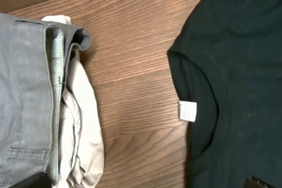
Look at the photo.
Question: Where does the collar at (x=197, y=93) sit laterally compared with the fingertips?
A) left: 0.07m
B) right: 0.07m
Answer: B) right: 0.07m

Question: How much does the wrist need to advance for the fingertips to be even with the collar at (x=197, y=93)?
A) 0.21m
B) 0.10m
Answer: A) 0.21m

